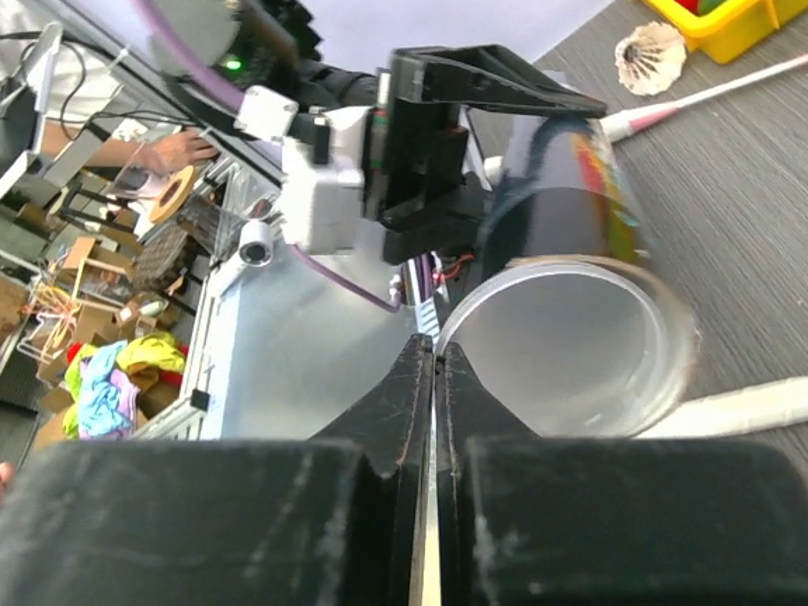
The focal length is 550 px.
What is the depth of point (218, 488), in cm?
3.2
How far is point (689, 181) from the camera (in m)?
0.468
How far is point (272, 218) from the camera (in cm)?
94.4
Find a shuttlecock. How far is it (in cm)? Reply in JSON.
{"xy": [652, 55], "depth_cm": 54.0}
